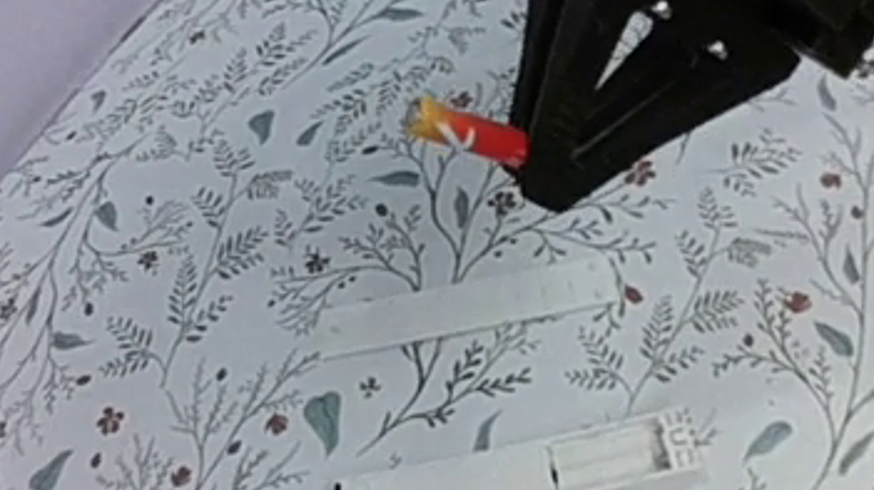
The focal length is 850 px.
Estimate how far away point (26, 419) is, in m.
0.40
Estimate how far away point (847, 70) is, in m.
0.20
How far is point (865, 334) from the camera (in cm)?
37.2
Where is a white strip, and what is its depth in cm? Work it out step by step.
Pixel: (549, 292)
Opposite edges: (316, 336), (616, 278)
Apparent size = sqrt((616 - 316)**2 + (336 - 278)**2) = 306 px
Actual size ~ 15.4 cm
Distance from the camera = focal length * actual size / apparent size = 850 * 15.4 / 306 = 42.8 cm
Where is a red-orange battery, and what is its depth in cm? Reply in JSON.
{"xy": [437, 123], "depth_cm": 20.5}
